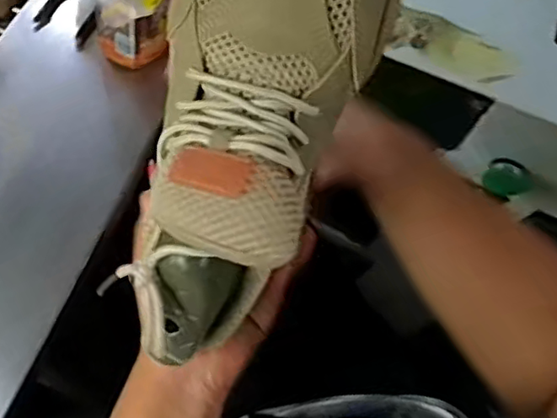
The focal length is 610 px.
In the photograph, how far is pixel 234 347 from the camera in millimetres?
421

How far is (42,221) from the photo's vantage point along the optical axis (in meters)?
0.631

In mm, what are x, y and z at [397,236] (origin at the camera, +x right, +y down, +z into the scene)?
(80, 16, 479)

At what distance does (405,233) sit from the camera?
0.475 meters

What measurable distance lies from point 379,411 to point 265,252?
33.1 centimetres

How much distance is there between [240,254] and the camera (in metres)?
0.268

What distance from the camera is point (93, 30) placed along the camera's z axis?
721 mm

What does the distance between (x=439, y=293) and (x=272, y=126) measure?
25.3cm

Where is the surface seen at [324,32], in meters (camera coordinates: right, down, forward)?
(0.020, -0.080, 0.278)

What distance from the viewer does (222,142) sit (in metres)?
0.280

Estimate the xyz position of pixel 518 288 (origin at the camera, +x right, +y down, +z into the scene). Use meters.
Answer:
(0.151, 0.048, 0.466)

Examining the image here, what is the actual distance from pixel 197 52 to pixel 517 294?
0.288 meters

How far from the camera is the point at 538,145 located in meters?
0.667

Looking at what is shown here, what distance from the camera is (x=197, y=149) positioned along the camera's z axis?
28.1 centimetres

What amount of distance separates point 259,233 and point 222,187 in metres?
0.025

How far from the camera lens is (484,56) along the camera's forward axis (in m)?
0.656
